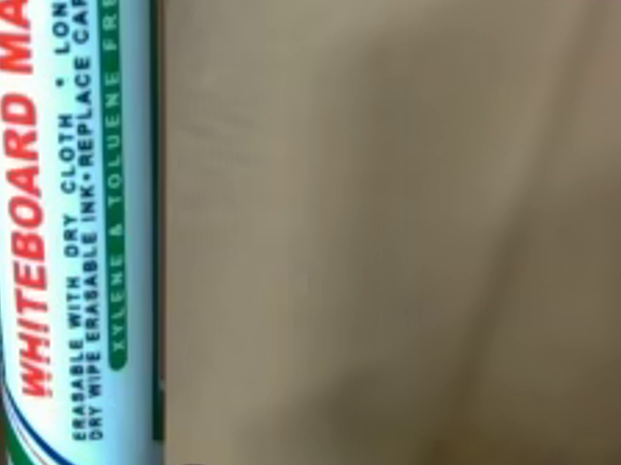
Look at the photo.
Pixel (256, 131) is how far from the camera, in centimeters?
I'd estimate 18.0 cm.
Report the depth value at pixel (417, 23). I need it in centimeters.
It's 18.0 cm away.
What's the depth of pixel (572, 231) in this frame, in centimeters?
Estimated at 19.7 cm.
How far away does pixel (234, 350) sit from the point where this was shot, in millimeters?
The camera is 191 mm from pixel (234, 350).
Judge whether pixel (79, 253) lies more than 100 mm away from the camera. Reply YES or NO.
NO.
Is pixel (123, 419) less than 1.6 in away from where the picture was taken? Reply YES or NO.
NO.
